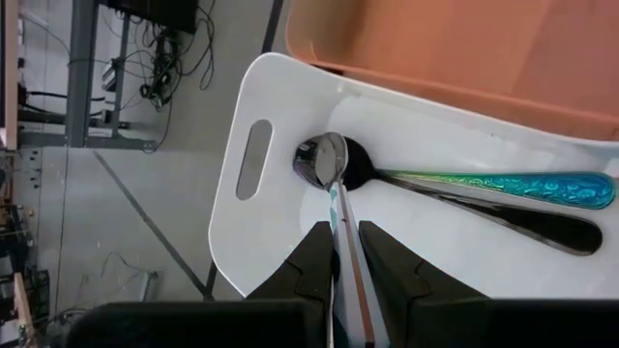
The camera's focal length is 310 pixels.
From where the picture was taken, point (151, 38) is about 2.3 meters away.
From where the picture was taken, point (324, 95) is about 0.2 meters away.
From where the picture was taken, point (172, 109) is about 2.2 meters away.
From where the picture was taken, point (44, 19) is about 2.3 meters away.
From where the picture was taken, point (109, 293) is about 3.1 meters away.
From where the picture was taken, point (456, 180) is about 0.2 meters away.
